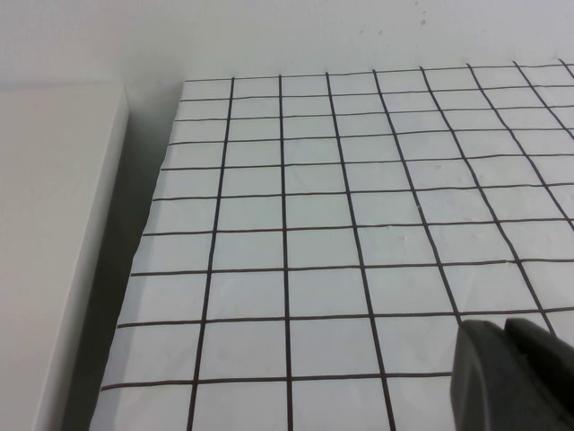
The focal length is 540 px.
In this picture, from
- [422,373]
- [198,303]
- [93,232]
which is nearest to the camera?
[422,373]

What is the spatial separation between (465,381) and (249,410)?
18.5cm

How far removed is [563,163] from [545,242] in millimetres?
103

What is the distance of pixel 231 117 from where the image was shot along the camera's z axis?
20.00 inches

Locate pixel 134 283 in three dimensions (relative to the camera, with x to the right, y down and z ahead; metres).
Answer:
(-0.094, 0.038, 0.341)

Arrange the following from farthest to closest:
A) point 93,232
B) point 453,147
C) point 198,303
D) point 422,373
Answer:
point 453,147
point 93,232
point 198,303
point 422,373

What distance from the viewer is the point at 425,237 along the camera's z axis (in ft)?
1.200

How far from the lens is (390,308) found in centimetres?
31.9

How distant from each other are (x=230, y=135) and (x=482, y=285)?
25.5cm

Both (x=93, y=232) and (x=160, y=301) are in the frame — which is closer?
(x=160, y=301)

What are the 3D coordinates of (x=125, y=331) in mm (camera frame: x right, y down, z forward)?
(-91, 62, 312)

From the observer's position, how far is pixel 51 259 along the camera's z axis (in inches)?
14.42

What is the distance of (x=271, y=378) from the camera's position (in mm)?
284

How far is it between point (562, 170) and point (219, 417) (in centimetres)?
31.9

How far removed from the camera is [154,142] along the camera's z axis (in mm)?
620

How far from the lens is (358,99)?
525 mm

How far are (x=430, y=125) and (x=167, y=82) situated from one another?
27.7 cm

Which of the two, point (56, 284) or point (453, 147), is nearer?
point (56, 284)

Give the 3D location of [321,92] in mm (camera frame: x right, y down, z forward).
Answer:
(37, -129, 538)

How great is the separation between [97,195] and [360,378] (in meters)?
0.258

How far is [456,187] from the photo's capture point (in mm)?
408

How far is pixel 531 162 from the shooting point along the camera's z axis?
43.0 centimetres
